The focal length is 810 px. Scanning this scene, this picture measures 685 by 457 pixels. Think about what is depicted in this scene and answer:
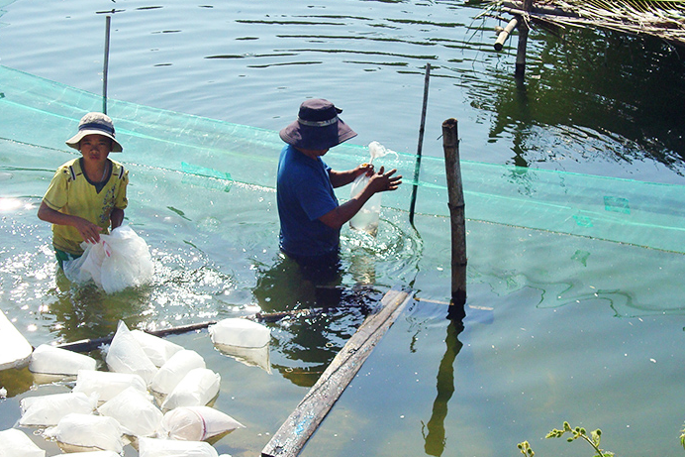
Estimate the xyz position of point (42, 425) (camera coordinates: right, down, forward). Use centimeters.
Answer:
(-147, 96, 400)

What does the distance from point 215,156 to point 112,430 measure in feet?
9.59

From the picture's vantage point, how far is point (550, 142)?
883 centimetres

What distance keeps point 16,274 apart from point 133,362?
5.20 feet

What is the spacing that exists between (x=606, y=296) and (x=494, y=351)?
1028 millimetres

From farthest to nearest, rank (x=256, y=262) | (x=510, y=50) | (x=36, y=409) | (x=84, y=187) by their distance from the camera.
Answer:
(x=510, y=50)
(x=256, y=262)
(x=84, y=187)
(x=36, y=409)

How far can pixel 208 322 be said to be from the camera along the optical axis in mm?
5007

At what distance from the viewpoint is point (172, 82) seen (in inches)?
372

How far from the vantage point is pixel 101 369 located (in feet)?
14.8

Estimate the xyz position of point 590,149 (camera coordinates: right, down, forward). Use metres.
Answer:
(2.68, -0.86, 8.68)

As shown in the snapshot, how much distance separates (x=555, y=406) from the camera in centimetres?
461

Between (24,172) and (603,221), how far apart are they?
457cm

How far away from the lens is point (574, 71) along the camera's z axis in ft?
34.5

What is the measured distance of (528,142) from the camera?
29.0ft

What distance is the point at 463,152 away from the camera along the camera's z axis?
8.62 m

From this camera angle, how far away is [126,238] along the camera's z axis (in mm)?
5041

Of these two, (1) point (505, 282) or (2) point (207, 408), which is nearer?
(2) point (207, 408)

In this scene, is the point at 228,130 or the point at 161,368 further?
the point at 228,130

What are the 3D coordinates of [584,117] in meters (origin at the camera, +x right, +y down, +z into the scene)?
(2.83, -1.30, 9.38)

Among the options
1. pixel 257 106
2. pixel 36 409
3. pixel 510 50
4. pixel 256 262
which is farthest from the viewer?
pixel 510 50

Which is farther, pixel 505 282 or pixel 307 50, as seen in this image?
pixel 307 50

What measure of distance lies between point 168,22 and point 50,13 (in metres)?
1.63

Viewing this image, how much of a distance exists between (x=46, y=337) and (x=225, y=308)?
1125mm
